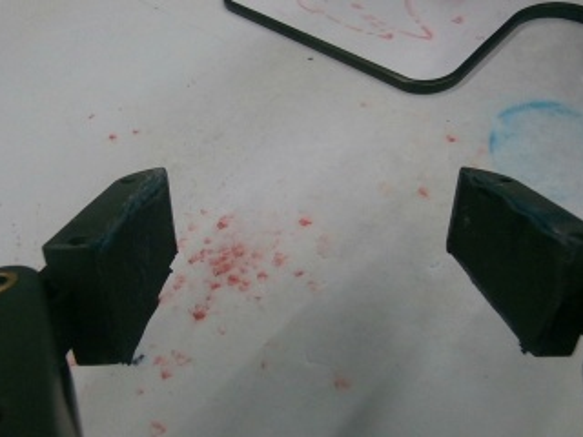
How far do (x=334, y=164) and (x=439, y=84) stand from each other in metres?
0.060

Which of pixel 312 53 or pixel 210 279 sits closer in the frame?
pixel 210 279

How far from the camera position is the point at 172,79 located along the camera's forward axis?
0.208m

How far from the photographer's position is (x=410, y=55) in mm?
183

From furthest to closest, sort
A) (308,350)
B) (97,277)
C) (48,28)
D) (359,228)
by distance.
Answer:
(48,28) > (359,228) > (308,350) > (97,277)

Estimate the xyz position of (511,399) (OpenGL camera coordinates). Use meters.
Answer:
(0.060, -0.050, -0.108)

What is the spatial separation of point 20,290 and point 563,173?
16.5 centimetres

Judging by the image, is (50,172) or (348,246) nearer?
(348,246)

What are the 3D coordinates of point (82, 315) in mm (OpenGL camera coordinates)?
(-37, -17, -70)

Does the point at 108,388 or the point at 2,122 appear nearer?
the point at 108,388

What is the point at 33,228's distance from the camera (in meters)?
0.167

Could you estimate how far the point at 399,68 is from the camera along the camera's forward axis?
0.179m

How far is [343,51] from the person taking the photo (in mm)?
191

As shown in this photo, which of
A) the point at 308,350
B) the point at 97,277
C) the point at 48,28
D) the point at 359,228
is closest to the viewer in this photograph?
the point at 97,277

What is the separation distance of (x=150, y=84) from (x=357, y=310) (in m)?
0.162

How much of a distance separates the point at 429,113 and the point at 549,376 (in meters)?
0.106

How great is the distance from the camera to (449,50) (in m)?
0.180

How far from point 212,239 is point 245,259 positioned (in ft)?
0.054

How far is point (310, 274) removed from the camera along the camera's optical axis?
137 mm

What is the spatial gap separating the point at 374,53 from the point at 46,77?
18.7 cm

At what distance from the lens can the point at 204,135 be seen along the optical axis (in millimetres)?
181

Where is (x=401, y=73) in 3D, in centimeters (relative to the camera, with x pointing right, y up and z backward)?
(5.0, 6.6, -17.8)

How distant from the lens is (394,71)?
179 millimetres
